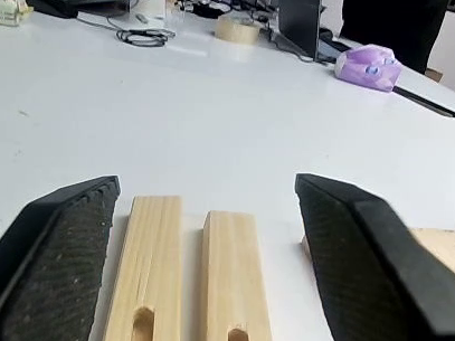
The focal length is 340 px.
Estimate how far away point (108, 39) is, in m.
0.629
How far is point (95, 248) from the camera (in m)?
0.085
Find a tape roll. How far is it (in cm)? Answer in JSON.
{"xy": [231, 29], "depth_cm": 83.6}
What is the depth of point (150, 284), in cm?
17.7
